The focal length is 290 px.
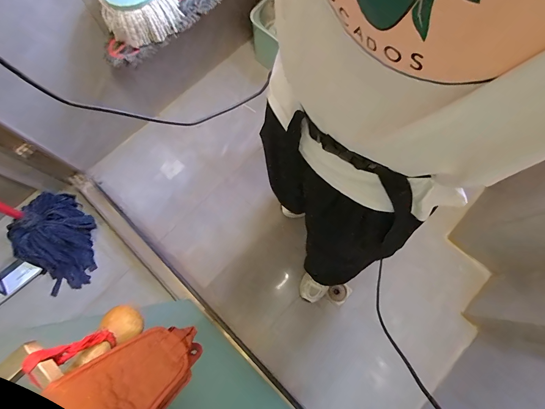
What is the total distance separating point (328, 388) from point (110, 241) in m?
1.186

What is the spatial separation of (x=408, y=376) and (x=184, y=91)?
5.529 feet

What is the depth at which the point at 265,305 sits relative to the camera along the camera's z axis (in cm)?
125.8

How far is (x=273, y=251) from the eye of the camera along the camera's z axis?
1356mm

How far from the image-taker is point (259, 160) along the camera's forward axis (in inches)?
56.13

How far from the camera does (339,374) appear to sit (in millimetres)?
1319

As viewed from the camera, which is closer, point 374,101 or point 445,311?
point 374,101

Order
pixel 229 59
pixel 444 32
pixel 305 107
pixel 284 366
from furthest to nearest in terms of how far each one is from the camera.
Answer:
pixel 229 59, pixel 284 366, pixel 305 107, pixel 444 32

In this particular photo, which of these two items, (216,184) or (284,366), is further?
(216,184)

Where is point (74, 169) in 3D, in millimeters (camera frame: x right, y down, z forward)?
(-879, -155, 1294)

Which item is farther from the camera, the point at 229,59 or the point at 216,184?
the point at 229,59

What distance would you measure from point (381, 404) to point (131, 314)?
1183 mm

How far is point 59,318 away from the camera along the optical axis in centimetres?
121.9

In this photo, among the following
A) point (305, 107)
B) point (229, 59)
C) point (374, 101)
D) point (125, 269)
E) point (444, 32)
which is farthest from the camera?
point (229, 59)

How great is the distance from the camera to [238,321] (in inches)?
47.82

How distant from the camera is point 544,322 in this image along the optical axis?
897 millimetres

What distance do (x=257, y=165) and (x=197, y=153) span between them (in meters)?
0.297

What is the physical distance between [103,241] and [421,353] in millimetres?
1454

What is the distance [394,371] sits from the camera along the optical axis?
1.241 meters

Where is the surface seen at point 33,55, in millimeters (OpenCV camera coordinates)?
(-762, -474, 928)

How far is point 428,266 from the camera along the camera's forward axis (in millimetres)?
1315

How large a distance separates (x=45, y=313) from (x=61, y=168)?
24.24 inches

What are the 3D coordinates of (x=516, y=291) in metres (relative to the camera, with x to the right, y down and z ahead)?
(0.819, 0.290, 0.975)
